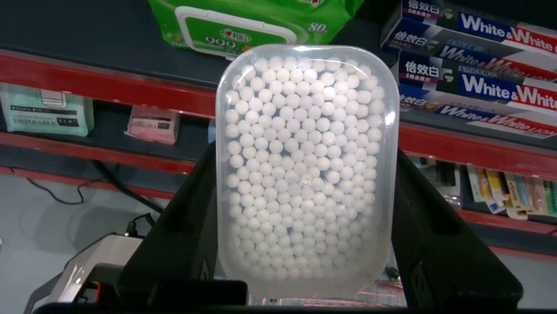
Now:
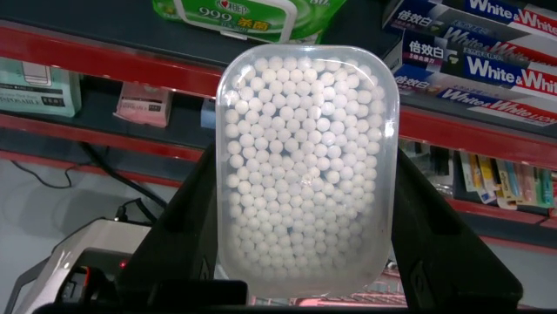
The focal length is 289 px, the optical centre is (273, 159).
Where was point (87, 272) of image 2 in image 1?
[98, 287]
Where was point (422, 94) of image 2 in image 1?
[421, 111]
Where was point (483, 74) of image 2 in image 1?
[478, 91]
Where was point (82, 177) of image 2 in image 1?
[94, 193]
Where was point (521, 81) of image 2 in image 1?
[517, 97]
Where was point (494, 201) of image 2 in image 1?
[504, 211]
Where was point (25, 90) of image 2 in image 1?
[42, 112]
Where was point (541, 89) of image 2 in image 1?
[537, 104]
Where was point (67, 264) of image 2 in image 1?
[79, 280]
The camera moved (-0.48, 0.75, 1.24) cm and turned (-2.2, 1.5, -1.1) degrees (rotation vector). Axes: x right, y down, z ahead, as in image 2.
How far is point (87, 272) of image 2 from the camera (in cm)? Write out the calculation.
Same point in image 1: (98, 287)
Lens distortion: small
Corrected for the turn = (98, 287) rotated by (2.2, -1.5, 1.1) degrees = (88, 272)
Shift in x = 88 − 87 = 1 px, too small to triangulate
Depth by eye ≈ 85.8 cm
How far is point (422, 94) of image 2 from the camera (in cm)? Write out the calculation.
Same point in image 1: (421, 111)
Lens distortion: small
Corrected for the turn = (421, 111) rotated by (2.2, -1.5, 1.1) degrees = (414, 103)
Shift in y = 103 − 94 = 9 px, too small to triangulate
Depth by eye ≈ 33.2 cm
